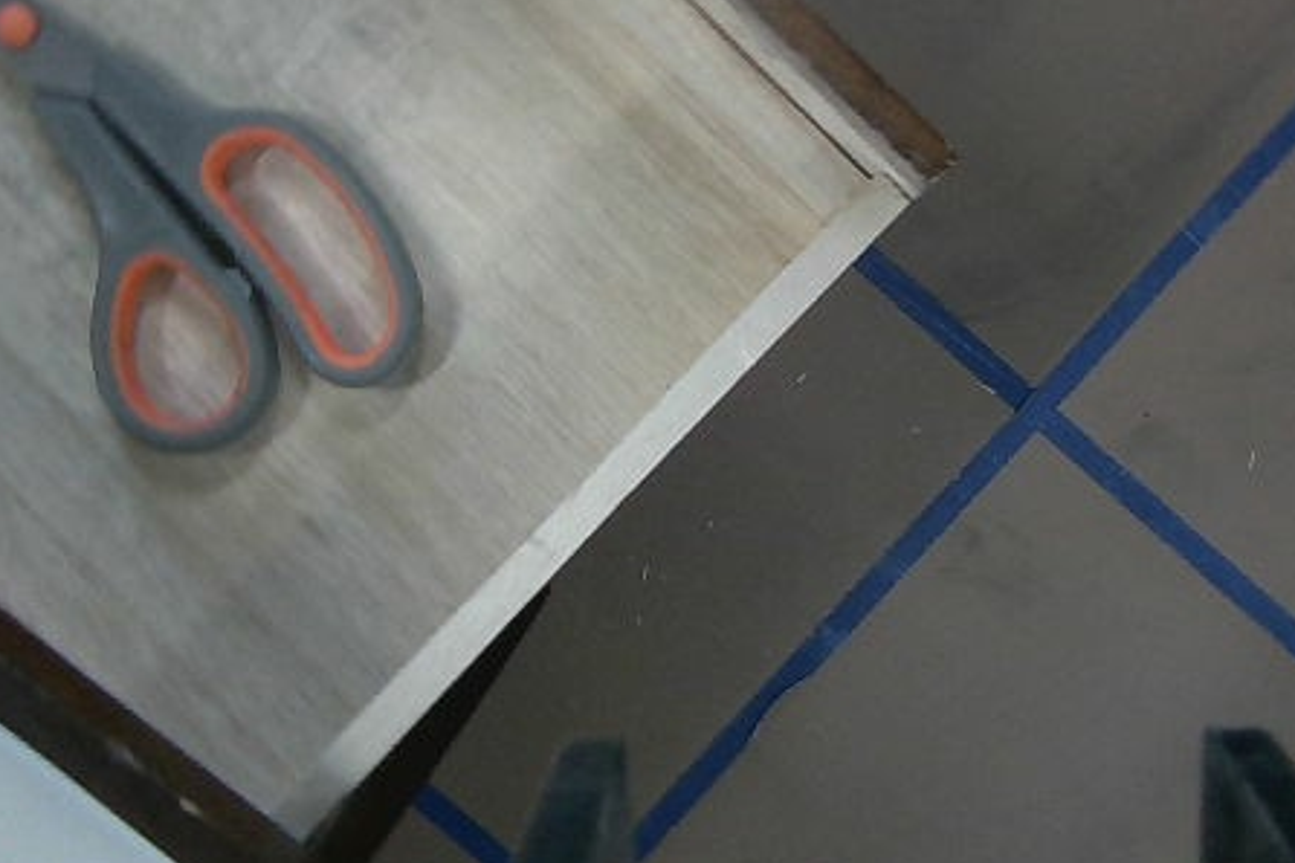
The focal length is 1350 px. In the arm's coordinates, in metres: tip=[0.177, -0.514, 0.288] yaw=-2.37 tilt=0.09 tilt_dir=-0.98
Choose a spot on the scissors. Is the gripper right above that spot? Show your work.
Scissors: pixel (221, 207)
Where the gripper would land: (843, 461)
Error right in the picture ≈ -0.147 m
Error up in the picture ≈ 0.081 m
Picture right, in the arm's axes = (cos(yaw), sin(yaw)) = (cos(-2.37), sin(-2.37)) = (-0.717, -0.697)
Picture up, in the arm's axes = (-sin(yaw), cos(yaw)) = (0.697, -0.717)
Move = error right · picture right + error up · picture up = -0.147 · (-0.717, -0.697) + 0.081 · (0.697, -0.717) = (0.162, 0.044) m
Goal = tip + move = (0.177, -0.514) + (0.162, 0.044) = (0.339, -0.470) m
Distance to move = √(0.162² + 0.044²) = 0.168 m
Lined up (within 0.02 m)? 0.168 ≥ 0.02, so no
